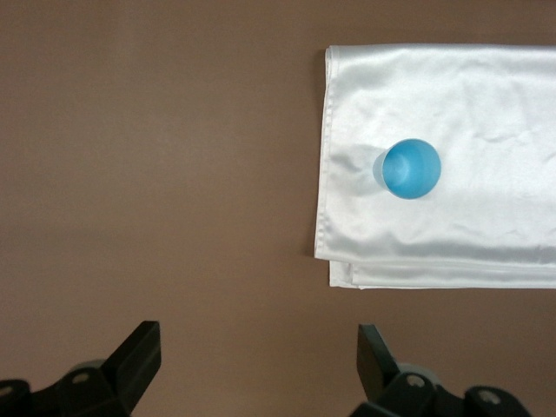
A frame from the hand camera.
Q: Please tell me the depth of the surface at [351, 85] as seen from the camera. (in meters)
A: The camera is 0.481 meters from the surface at [351, 85].
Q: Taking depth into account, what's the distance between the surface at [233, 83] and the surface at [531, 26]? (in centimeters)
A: Somewhere around 43.8 centimeters.
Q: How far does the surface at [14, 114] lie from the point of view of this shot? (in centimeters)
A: Around 50.3 centimeters.
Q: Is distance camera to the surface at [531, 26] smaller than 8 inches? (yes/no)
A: no
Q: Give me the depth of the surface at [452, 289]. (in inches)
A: I'd estimate 20.8 inches.
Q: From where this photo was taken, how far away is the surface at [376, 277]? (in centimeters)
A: 51.7 centimeters.
